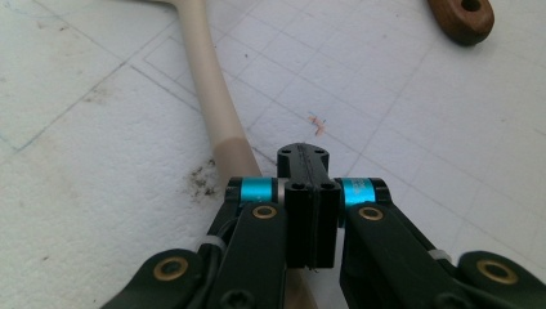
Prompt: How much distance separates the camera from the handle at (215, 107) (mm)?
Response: about 129 mm

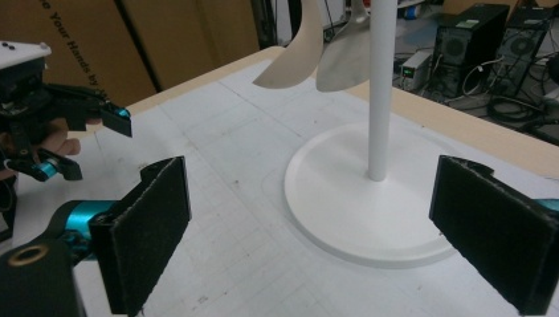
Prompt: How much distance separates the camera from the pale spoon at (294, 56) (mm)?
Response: about 235 mm

